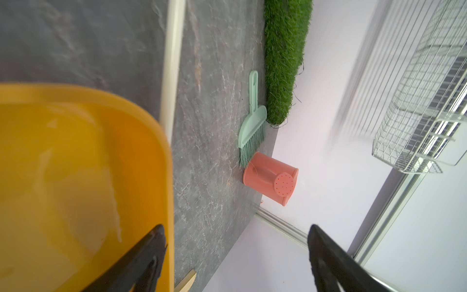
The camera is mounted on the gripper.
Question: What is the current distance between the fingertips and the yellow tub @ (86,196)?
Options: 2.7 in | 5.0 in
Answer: 5.0 in

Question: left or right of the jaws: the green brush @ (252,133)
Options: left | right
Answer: right

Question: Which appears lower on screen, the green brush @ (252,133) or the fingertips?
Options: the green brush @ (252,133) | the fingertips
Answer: the fingertips

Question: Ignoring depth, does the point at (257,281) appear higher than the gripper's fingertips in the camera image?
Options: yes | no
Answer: no

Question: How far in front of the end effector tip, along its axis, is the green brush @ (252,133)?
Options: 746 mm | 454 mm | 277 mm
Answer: 277 mm

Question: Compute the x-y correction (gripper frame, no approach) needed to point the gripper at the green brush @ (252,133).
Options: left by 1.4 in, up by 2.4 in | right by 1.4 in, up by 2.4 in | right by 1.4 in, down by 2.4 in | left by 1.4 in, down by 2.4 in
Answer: right by 1.4 in, down by 2.4 in

